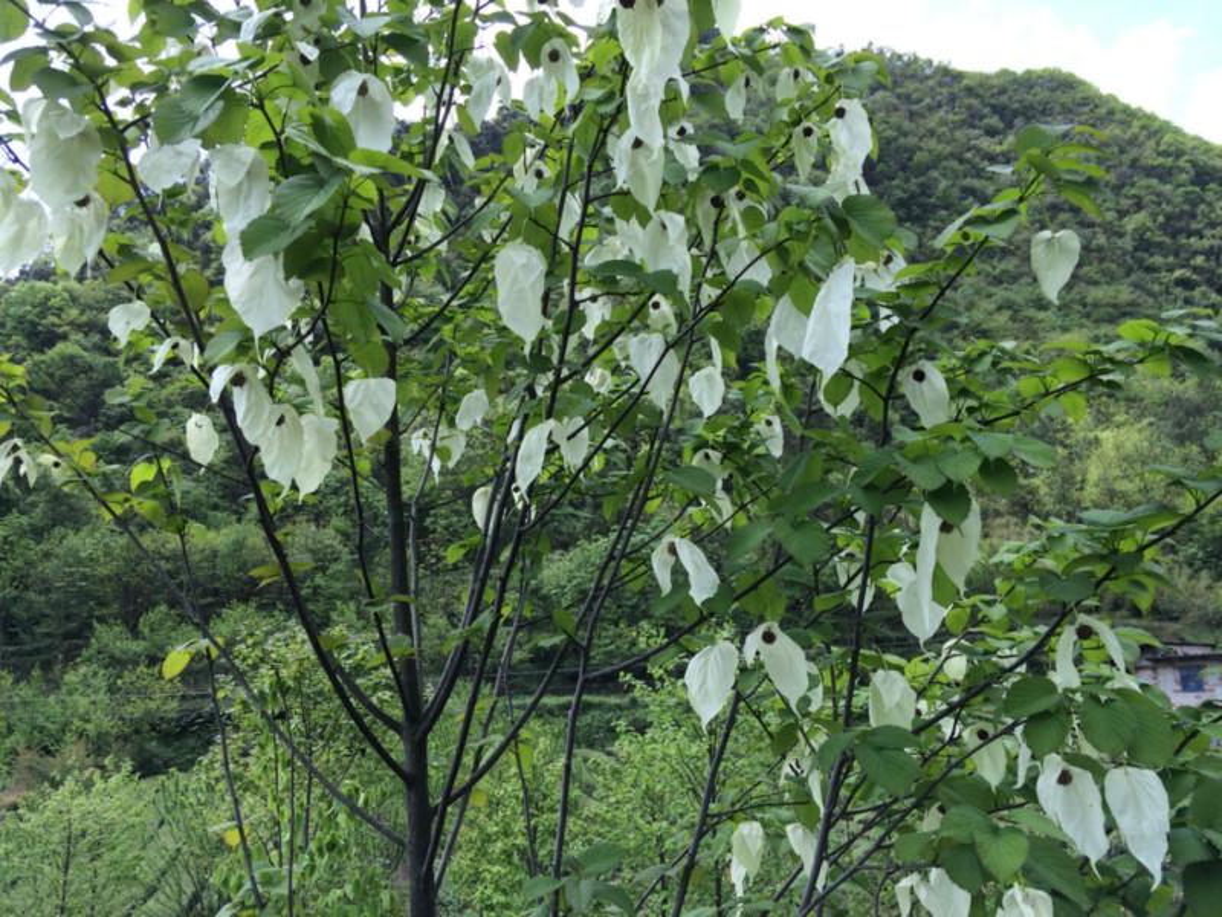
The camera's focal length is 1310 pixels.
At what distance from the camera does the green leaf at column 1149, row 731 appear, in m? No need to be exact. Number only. 1.4
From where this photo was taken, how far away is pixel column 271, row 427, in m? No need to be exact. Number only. 1.4
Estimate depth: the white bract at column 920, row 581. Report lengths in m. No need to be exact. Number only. 1.4
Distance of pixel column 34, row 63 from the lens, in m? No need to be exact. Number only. 1.3
